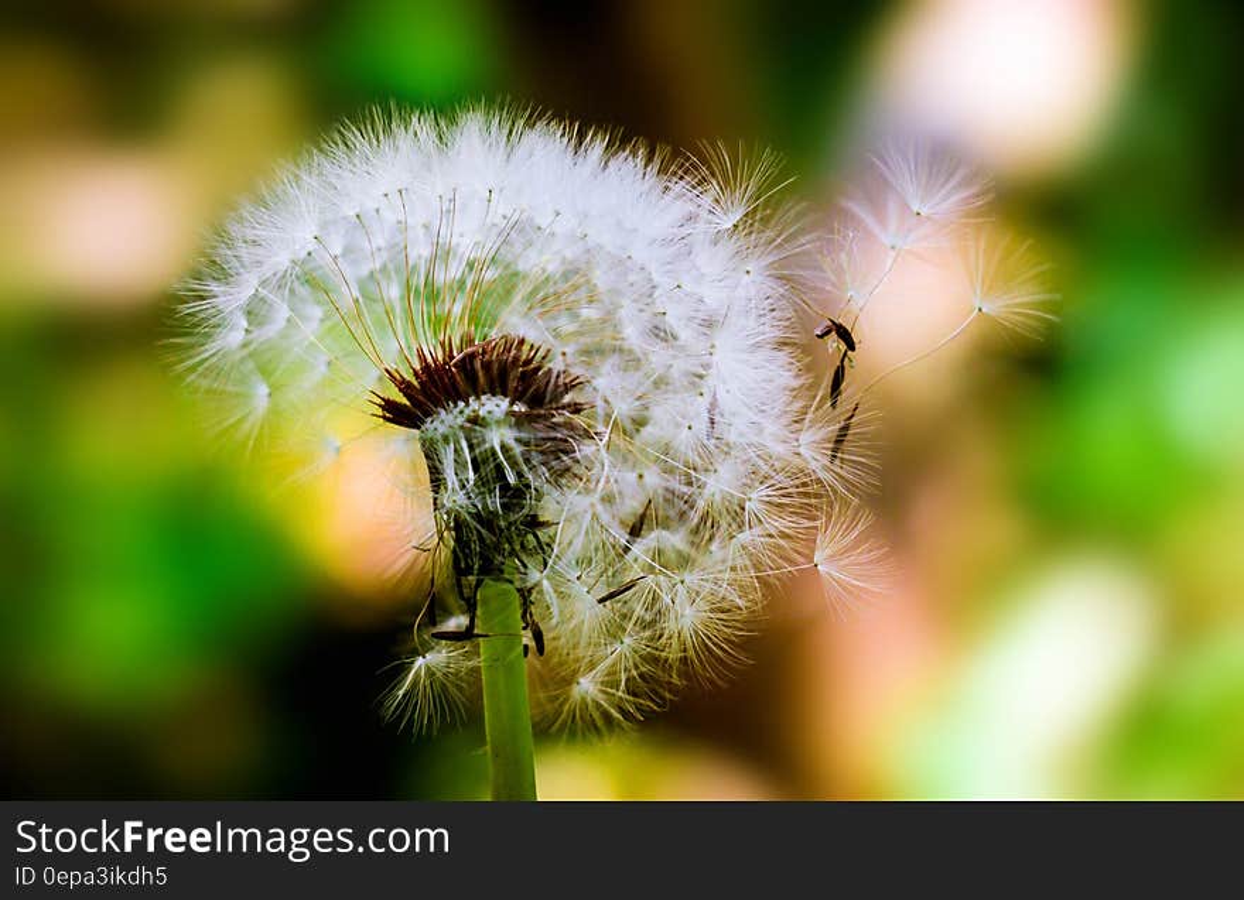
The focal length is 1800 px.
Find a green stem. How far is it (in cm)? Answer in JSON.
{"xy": [505, 691], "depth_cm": 10.5}
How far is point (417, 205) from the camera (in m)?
0.112
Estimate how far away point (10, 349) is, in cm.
14.2
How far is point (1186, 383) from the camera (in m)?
0.146
